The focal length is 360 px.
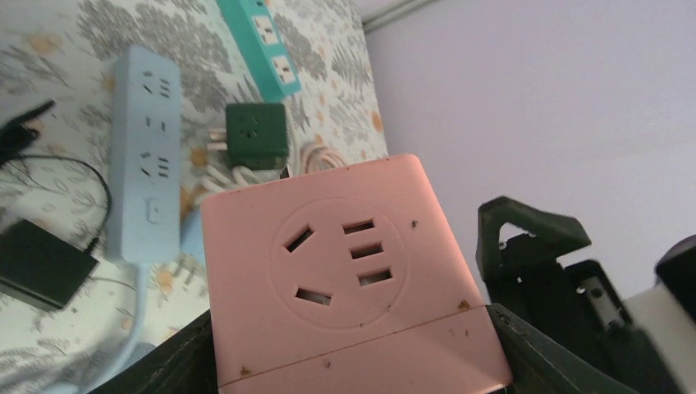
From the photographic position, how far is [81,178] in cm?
25.4

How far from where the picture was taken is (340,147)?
58.6cm

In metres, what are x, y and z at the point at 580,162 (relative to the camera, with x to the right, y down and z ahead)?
(0.411, -0.060, 0.625)

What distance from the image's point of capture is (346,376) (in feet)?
0.237

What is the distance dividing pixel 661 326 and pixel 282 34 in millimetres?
515

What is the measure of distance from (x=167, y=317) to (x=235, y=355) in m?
0.254

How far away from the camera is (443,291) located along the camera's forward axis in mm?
81

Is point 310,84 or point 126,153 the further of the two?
point 310,84

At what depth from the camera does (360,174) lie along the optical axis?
0.312 ft

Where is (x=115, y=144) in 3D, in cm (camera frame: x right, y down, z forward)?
(-17.8, -3.9, 26.7)

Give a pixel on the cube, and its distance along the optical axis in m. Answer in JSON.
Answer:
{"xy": [345, 271], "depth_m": 0.082}

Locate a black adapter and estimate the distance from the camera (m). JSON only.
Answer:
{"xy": [37, 262], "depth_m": 0.203}

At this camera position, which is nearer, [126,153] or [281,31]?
[126,153]

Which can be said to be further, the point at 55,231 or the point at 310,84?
the point at 310,84

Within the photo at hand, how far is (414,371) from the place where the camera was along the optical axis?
0.240 ft

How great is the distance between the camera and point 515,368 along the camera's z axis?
7.2 centimetres

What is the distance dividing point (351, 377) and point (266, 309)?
0.076 ft

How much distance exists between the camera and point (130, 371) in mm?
60

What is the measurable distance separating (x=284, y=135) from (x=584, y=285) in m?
0.267
